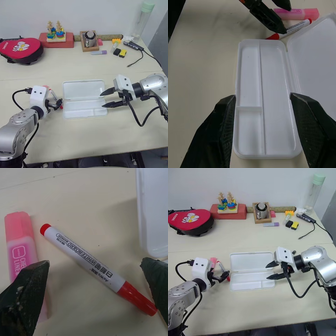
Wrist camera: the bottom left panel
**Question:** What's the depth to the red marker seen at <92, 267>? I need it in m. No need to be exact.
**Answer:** Approx. 0.12 m

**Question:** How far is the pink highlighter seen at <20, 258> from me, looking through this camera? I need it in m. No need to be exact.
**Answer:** Approx. 0.12 m

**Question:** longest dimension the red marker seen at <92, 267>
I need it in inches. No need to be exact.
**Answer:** Approx. 5 in

